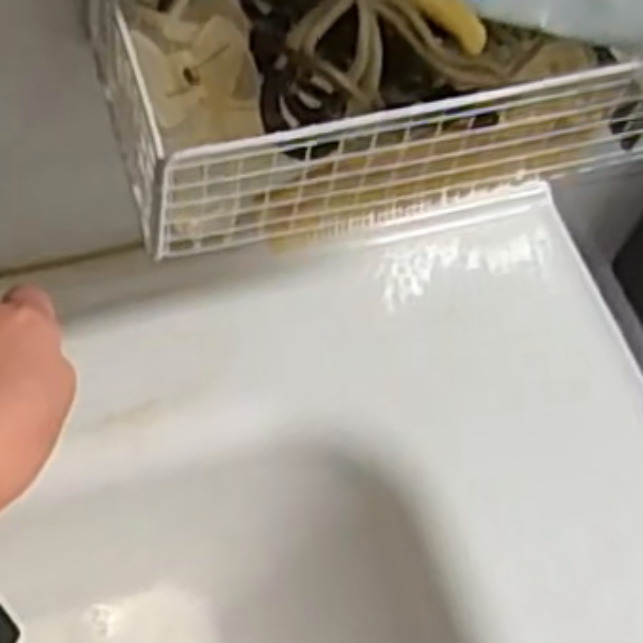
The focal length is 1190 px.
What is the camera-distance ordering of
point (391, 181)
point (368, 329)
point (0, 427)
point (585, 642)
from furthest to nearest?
point (368, 329) → point (585, 642) → point (391, 181) → point (0, 427)

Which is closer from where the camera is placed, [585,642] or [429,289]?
[585,642]

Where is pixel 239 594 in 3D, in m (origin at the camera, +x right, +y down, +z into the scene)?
(-0.047, 0.154, 0.673)

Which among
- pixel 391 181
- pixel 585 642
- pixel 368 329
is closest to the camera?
pixel 391 181

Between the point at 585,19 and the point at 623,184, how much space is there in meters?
0.409

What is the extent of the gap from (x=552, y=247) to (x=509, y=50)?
231 mm

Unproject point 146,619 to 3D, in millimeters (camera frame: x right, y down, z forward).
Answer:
(-100, 171, 679)

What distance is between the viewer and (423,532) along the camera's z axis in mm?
616

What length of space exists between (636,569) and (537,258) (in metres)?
0.181

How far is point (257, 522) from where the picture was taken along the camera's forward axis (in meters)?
0.674

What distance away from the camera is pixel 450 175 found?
47.5cm

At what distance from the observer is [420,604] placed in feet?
2.012

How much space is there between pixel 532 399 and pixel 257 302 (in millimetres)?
155

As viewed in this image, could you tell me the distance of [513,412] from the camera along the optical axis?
2.125 feet

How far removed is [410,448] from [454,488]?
0.030 meters

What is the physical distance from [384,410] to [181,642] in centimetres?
17.9

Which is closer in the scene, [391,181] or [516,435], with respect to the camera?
[391,181]

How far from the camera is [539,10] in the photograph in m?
0.451

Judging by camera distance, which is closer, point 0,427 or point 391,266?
point 0,427

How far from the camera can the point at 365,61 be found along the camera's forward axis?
428 mm

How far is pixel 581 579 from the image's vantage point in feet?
1.993

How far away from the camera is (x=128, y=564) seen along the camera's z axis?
68.8 centimetres

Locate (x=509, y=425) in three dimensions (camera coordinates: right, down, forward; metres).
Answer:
(0.097, 0.055, 0.644)
